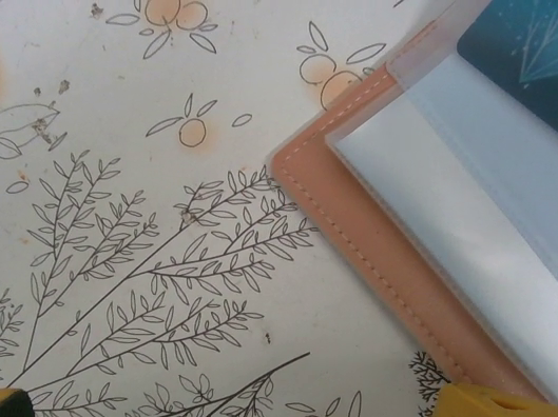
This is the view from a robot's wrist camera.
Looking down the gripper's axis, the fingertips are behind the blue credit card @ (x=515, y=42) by 4 cm.
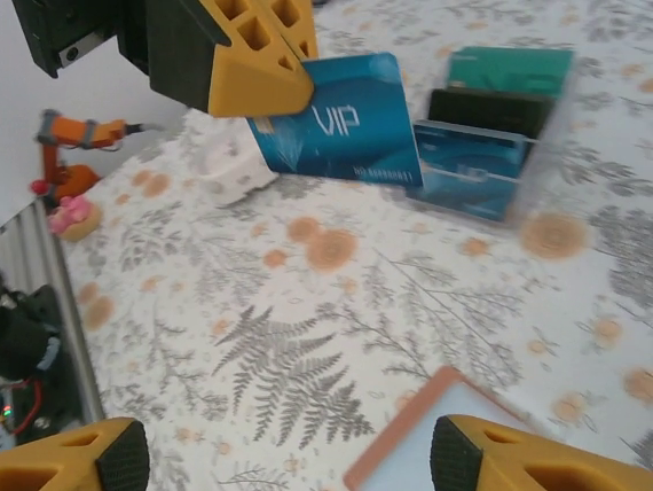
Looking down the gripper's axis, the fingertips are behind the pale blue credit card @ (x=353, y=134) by 11 cm.
